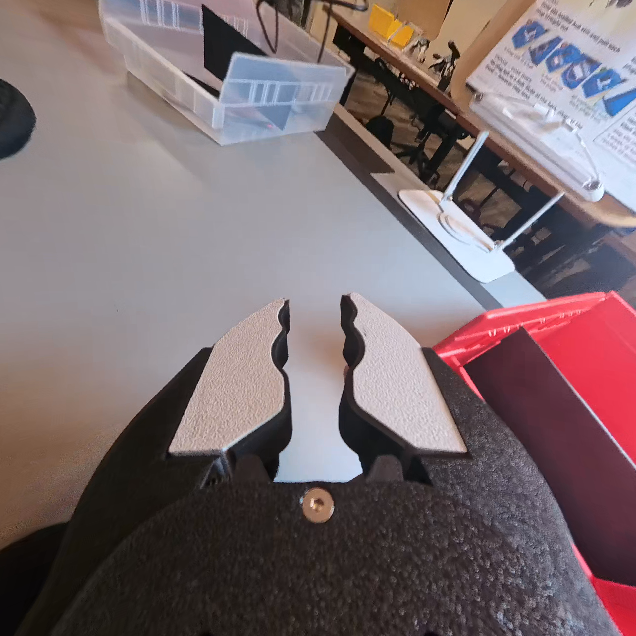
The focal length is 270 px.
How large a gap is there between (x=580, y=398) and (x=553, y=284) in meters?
1.898

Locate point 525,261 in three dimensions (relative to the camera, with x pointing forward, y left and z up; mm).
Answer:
(1777, -1380, 374)

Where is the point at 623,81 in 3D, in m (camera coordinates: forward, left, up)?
(0.304, -0.348, 0.269)

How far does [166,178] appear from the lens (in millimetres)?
289

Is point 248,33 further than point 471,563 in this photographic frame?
Yes

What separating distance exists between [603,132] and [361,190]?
295 millimetres

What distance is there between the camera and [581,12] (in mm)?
318

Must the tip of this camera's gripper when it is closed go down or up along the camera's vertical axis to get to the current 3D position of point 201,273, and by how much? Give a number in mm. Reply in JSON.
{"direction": "up", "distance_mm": 31}

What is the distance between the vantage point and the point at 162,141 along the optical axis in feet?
1.053

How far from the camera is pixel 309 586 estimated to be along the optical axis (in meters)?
0.040

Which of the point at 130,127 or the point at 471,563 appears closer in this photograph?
the point at 471,563

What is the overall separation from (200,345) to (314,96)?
1.473ft

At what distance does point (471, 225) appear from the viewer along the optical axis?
1.729 feet

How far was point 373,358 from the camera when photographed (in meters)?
0.089

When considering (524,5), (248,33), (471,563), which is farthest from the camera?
(248,33)

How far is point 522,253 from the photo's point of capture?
1.832 metres

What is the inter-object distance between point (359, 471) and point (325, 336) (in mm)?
113

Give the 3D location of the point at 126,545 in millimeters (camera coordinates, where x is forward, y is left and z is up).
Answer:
(45, 32, -38)

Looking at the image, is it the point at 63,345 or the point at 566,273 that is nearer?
the point at 63,345

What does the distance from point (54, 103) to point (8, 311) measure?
0.889ft

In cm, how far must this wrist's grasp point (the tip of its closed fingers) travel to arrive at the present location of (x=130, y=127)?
35.2

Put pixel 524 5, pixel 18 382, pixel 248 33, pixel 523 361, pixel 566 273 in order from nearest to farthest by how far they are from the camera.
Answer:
pixel 18 382
pixel 523 361
pixel 524 5
pixel 248 33
pixel 566 273

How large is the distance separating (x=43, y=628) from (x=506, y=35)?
0.609 m

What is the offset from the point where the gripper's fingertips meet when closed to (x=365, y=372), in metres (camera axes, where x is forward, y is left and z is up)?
(-0.061, -0.015, -0.026)

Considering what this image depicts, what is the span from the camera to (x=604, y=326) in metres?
0.316

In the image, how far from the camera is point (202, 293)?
0.228 metres

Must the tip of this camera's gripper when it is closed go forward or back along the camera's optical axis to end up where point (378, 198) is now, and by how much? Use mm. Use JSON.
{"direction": "forward", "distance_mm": 310}
